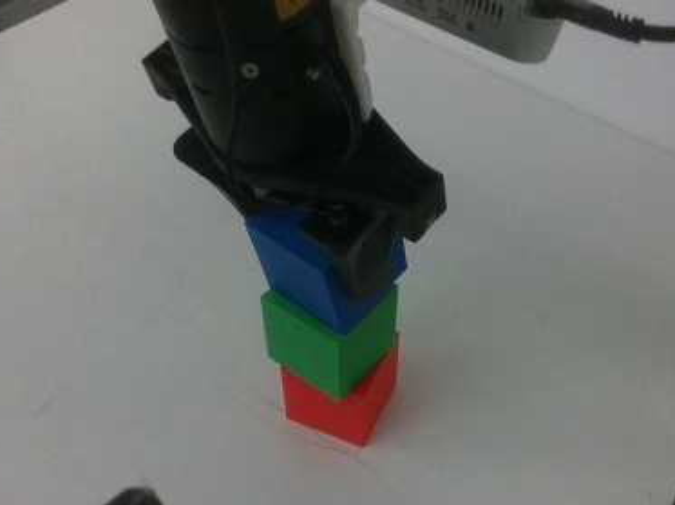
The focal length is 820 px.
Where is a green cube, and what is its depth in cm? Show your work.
Location: (330, 359)
Endpoints: (266, 345), (391, 342)
Apparent span = sqrt((391 - 266)^2 + (345 - 342)^2) = 125 px
Real span: about 6.7 cm
Depth = focal length * real span / apparent span = 820 * 6.7 / 125 = 44.0 cm
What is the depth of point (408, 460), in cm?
46.6
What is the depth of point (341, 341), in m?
0.399
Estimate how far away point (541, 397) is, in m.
0.497
